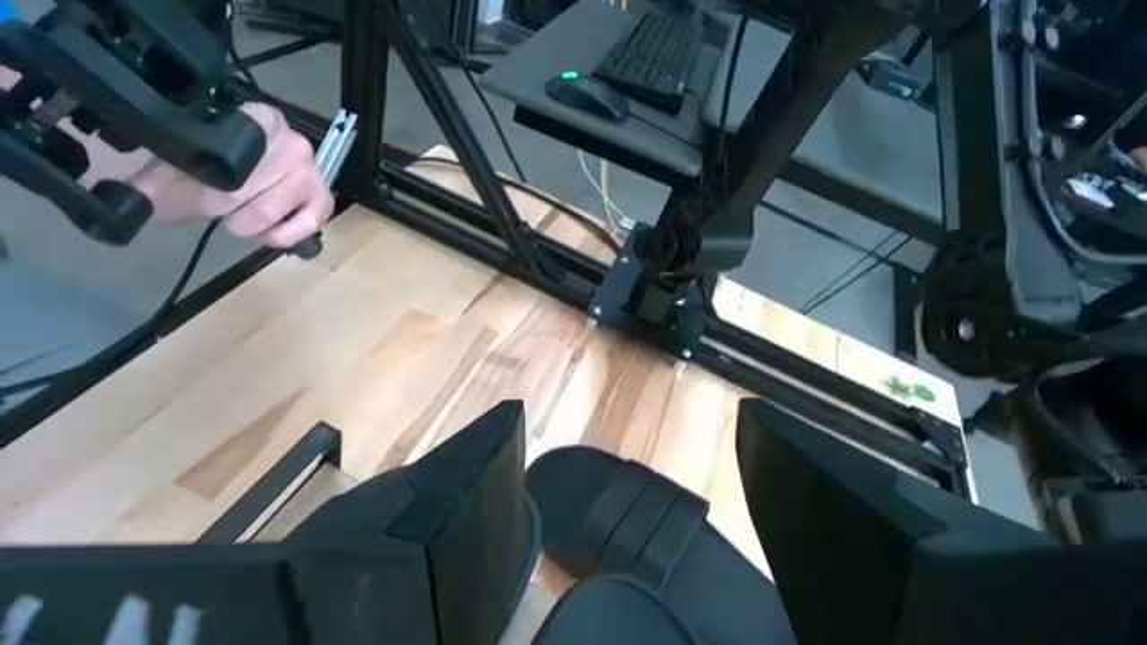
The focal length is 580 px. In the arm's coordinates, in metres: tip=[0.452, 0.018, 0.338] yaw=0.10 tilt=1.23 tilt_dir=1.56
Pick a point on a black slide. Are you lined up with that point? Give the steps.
Black slide: at (628, 527)
Where the gripper would land if lowered straight down: below the picture
Offset right in the picture ≈ 0.109 m
Offset up in the picture ≈ 0.145 m
Picture right, in the arm's axes = (cos(yaw), sin(yaw)) = (cos(0.10), sin(0.10)) = (0.995, 0.100)
Picture up, in the arm's axes = (-sin(yaw), cos(yaw)) = (-0.100, 0.995)
Move = offset right × picture right + offset up × picture up = 0.109 × (0.995, 0.100) + 0.145 × (-0.100, 0.995) = (0.094, 0.155) m
New position = tip + move = (0.452, 0.018) + (0.094, 0.155) = (0.546, 0.173) m
Distance to move = √(0.094² + 0.155²) = 0.181 m
Lined up (within 0.02 m)? 0.181 ≥ 0.02, so no
